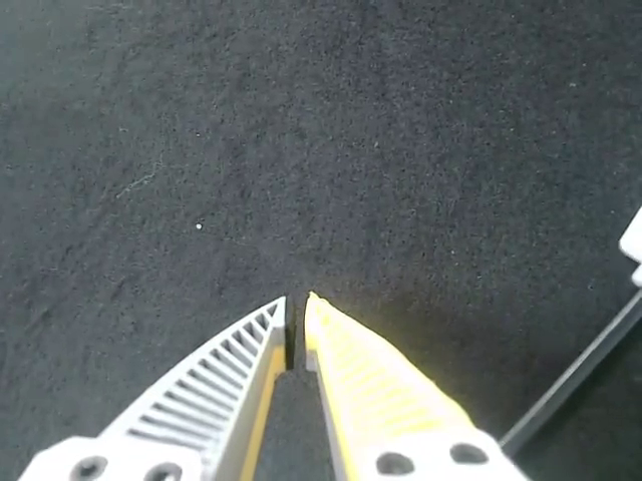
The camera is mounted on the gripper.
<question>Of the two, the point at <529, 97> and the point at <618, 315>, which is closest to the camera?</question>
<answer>the point at <618, 315></answer>
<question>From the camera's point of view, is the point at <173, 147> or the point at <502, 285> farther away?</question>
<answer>the point at <173, 147></answer>
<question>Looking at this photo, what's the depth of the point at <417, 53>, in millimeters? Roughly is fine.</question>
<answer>~187 mm</answer>
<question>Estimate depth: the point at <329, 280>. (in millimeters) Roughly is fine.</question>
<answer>~165 mm</answer>
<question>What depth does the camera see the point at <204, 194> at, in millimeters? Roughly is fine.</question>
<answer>~189 mm</answer>
